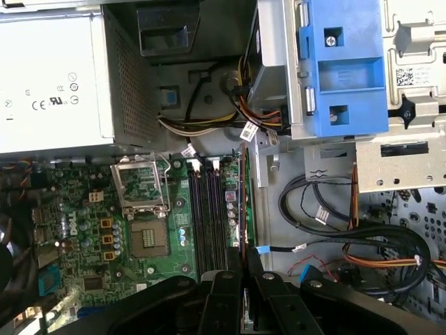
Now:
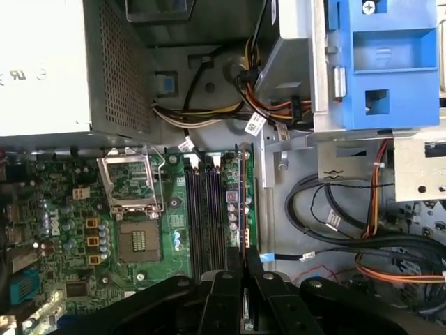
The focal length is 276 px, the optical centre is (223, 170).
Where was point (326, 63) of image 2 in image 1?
[299, 84]
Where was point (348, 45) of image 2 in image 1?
[315, 71]
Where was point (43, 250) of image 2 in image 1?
[63, 248]
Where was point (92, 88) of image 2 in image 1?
[114, 109]
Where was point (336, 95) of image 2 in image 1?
[308, 109]
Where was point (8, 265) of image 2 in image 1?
[36, 261]
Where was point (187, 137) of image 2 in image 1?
[189, 144]
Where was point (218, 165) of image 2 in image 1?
[217, 168]
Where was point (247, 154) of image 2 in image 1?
[243, 158]
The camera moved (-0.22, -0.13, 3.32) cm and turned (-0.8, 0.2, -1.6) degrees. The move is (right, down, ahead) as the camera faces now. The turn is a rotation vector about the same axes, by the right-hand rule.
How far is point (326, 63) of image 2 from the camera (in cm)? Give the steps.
In image 1: (299, 84)
Lens distortion: small
With the camera's turn undone = (299, 84) rotated by (0.8, -0.2, 1.6) degrees = (301, 82)
Shift in x = 301 − 326 = -25 px
Pixels from centre = 301 − 223 = 78 px
Depth = (focal length × move right − pixels from centre × move ahead) ÷ shift = (276 × (-0.22) − 78 × 3.32) ÷ (-25) = (-60.72 − 258.96) ÷ (-25) = -319.68 ÷ (-25) = 12.8 cm
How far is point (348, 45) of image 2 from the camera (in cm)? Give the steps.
In image 1: (315, 71)
Lens distortion: small
With the camera's turn undone = (315, 71) rotated by (0.8, -0.2, 1.6) degrees = (317, 69)
Shift in x = 317 − 348 = -31 px
Pixels from centre = 317 − 223 = 94 px
Depth = (focal length × move right − pixels from centre × move ahead) ÷ shift = (276 × (-0.22) − 94 × 3.32) ÷ (-31) = (-60.72 − 312.08) ÷ (-31) = -372.8 ÷ (-31) = 12.0 cm
